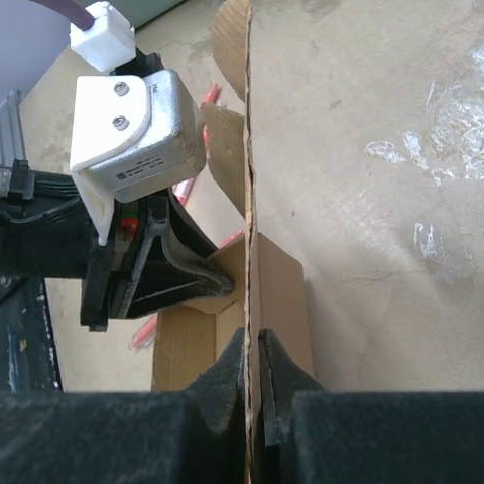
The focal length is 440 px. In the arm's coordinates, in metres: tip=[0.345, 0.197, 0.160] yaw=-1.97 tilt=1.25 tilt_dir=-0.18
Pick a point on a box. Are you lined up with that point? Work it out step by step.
Box: pixel (270, 282)
Going straight down, the gripper lands at: (391, 397)
Error right in the picture: about -0.043 m
Error up in the picture: about 0.060 m
Picture right, in the arm's axes = (cos(yaw), sin(yaw)) = (cos(-1.97), sin(-1.97)) = (-0.389, -0.921)
Picture up, in the arm's axes = (-sin(yaw), cos(yaw)) = (0.921, -0.389)
Move = error right * picture right + error up * picture up = -0.043 * (-0.389, -0.921) + 0.060 * (0.921, -0.389) = (0.072, 0.016) m
Target = tip + move = (0.345, 0.197) + (0.072, 0.016) = (0.417, 0.213) m
Distance to move = sqrt(0.072^2 + 0.016^2) = 0.074 m
Lined up (within 0.02 m)? 0.074 >= 0.02, so no
